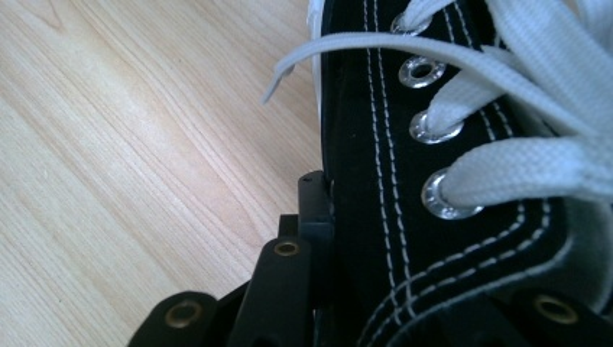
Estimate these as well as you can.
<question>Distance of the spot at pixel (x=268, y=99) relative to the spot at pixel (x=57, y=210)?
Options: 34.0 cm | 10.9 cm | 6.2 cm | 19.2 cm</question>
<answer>10.9 cm</answer>
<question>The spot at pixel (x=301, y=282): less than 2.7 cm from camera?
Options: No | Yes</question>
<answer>No</answer>
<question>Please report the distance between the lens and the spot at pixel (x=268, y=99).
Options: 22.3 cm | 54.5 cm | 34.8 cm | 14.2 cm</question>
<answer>14.2 cm</answer>
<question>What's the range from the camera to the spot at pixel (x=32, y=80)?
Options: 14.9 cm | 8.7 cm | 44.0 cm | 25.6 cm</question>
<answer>14.9 cm</answer>
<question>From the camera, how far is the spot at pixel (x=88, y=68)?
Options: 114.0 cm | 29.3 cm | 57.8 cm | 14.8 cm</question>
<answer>14.8 cm</answer>
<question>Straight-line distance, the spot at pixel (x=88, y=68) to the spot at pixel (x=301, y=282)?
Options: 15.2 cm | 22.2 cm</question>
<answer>15.2 cm</answer>
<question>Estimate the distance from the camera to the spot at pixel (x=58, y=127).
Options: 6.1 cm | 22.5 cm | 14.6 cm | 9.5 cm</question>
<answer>14.6 cm</answer>
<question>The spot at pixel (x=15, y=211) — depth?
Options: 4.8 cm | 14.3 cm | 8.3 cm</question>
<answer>14.3 cm</answer>
